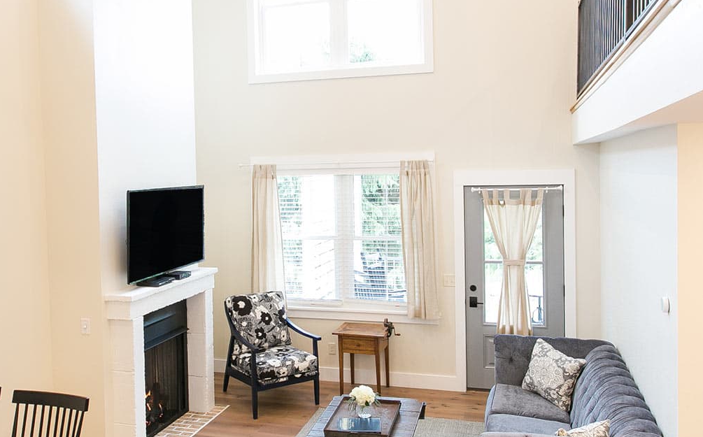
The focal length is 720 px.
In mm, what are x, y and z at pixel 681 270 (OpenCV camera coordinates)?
(1512, 244, 3367)

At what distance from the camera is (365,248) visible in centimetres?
733

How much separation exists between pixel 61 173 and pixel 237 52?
3.00 m

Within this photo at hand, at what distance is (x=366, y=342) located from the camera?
22.3 ft

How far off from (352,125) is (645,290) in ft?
12.0

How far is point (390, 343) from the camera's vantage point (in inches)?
284

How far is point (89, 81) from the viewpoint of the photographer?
4860 millimetres

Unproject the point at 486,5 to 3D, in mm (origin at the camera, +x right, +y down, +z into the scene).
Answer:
(1243, -1970, 6858)

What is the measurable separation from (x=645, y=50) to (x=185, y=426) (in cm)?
460

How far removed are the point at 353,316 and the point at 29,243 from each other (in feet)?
11.3

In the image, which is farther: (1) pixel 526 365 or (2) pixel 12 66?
(1) pixel 526 365

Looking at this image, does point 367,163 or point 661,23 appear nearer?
point 661,23

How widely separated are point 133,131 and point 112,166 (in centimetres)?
41

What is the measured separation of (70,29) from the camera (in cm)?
490

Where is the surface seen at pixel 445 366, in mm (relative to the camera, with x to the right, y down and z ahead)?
(930, 1471, 7084)

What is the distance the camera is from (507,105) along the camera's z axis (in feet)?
22.4

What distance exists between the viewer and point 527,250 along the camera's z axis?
269 inches

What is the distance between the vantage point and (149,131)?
18.3 feet

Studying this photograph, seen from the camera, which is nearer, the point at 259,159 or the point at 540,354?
the point at 540,354

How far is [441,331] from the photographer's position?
7.08m

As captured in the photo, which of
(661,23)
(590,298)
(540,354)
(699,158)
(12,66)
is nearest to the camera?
(661,23)

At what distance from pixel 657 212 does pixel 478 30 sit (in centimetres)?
352

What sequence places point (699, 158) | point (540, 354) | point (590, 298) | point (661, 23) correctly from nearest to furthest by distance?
point (661, 23), point (699, 158), point (540, 354), point (590, 298)
